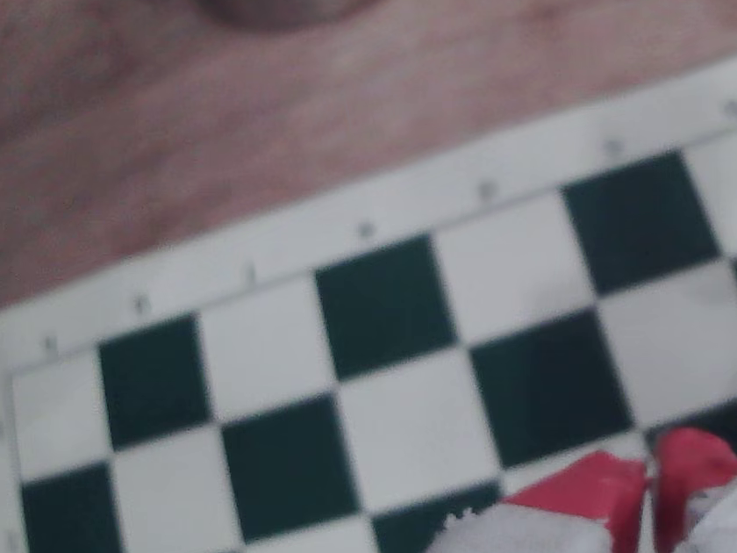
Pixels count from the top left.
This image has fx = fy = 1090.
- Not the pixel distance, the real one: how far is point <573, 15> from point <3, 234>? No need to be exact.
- Around 21 centimeters.
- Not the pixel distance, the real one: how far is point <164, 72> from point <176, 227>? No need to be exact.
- Around 6 centimeters.
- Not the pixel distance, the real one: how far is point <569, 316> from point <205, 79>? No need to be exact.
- Around 15 centimeters.
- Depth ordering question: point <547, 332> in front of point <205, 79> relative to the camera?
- yep
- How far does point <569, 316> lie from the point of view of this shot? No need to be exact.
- It's about 29 centimeters away.
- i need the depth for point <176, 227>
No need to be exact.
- Estimated at 34 centimeters.
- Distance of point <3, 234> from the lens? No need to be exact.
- 36 centimeters.
